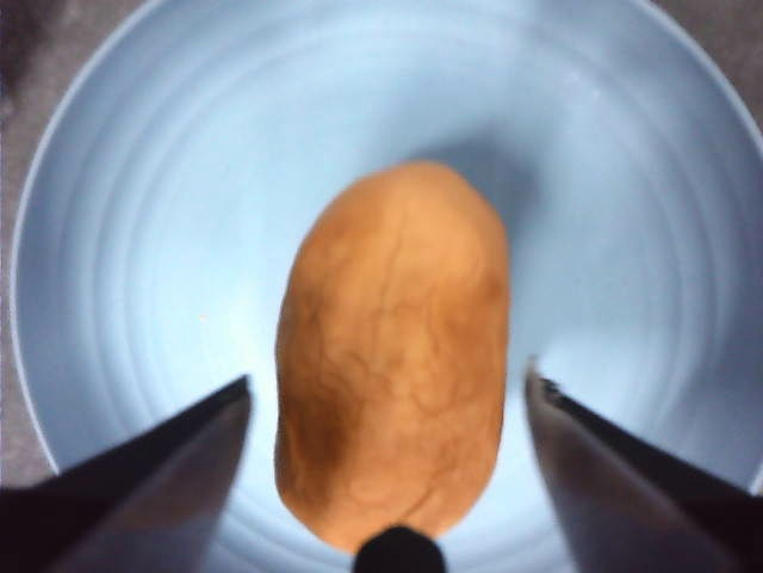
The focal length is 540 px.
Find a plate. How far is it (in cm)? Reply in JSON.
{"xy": [144, 239], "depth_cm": 15.7}
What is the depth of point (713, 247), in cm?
13.7
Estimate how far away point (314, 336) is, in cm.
10.6
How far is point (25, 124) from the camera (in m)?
0.165
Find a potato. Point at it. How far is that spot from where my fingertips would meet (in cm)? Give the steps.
Where the fingertips would meet: at (390, 388), depth ≈ 13.4 cm
Potato: at (394, 407), depth ≈ 10.4 cm
Forward = object depth - fingertip depth = 10.4 - 13.4 = -3.0 cm
Right of the fingertips ≈ 0.1 cm
Down from the fingertips ≈ -0.2 cm
Straight-line distance = √(forward² + right² + down²) = √((-3.0)² + 0.1² + (-0.2)²) = 3.0 cm
